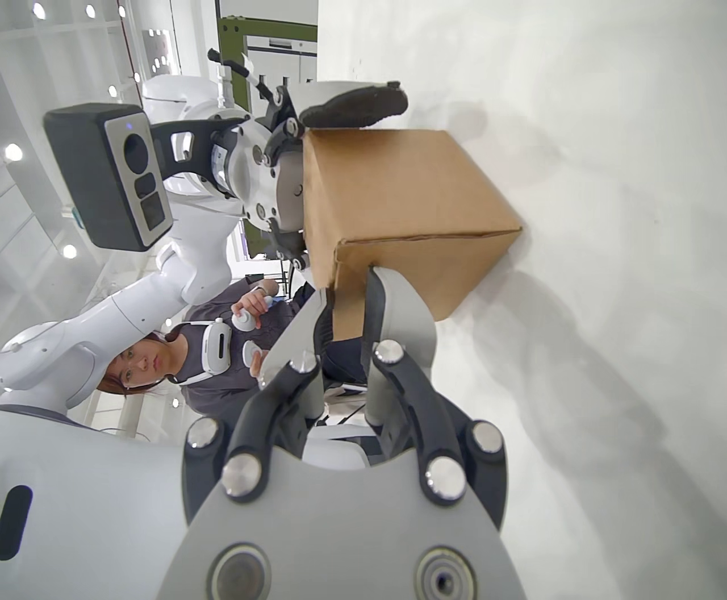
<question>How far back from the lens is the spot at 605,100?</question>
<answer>7.3 cm</answer>
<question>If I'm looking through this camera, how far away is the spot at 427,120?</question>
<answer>16.6 cm</answer>
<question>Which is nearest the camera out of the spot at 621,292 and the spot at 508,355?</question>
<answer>the spot at 621,292</answer>
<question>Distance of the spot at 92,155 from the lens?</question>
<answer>11.4 cm</answer>
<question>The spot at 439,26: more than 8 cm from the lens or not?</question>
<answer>yes</answer>
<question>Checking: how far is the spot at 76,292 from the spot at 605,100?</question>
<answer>616.3 cm</answer>
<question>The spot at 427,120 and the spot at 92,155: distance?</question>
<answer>17.8 cm</answer>
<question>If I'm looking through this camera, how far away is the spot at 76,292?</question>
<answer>416.9 cm</answer>
